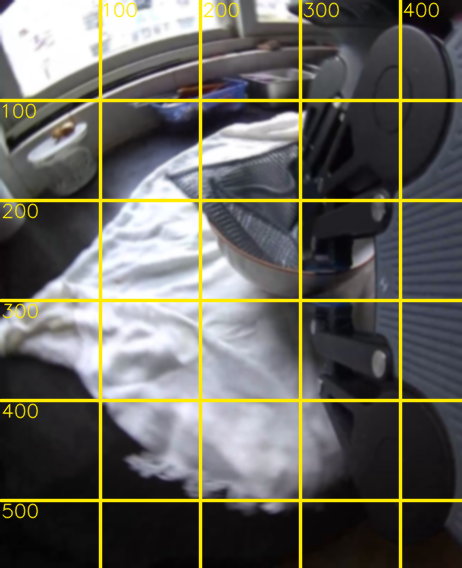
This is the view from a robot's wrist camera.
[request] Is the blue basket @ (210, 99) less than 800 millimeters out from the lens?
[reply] Yes.
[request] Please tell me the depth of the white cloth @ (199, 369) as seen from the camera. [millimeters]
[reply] The camera is separated from the white cloth @ (199, 369) by 166 millimeters.
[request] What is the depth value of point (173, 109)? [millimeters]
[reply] The depth at point (173, 109) is 335 millimeters.
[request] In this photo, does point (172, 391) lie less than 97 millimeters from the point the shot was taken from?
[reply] No.
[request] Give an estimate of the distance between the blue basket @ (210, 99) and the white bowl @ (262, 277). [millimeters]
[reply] Going straight from the blue basket @ (210, 99) to the white bowl @ (262, 277) covers 376 millimeters.
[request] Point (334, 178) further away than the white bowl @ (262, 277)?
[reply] No.
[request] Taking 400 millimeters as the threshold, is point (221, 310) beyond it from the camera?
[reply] No.
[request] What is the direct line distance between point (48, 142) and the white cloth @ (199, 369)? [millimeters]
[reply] Measured in 3D, the distance from point (48, 142) to the white cloth @ (199, 369) is 397 millimeters.
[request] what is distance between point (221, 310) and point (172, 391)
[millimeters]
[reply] Measured point to point, point (221, 310) and point (172, 391) are 69 millimeters apart.
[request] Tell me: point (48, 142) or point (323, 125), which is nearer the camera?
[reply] Of point (323, 125) and point (48, 142), the one nearer the lens is point (323, 125).
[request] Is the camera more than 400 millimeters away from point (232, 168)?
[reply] No.
